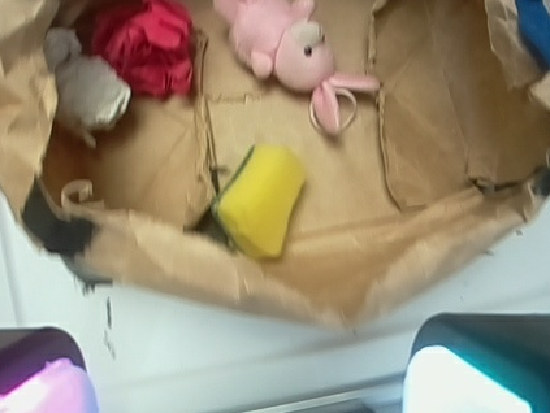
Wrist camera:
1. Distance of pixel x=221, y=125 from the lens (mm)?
272 mm
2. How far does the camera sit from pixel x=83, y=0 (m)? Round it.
0.25 m
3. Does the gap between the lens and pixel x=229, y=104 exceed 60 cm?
Nope
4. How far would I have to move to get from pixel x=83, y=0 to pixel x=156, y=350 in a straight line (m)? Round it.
0.22 m
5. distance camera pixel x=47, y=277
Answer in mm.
265 mm
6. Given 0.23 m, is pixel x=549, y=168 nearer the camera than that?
Yep
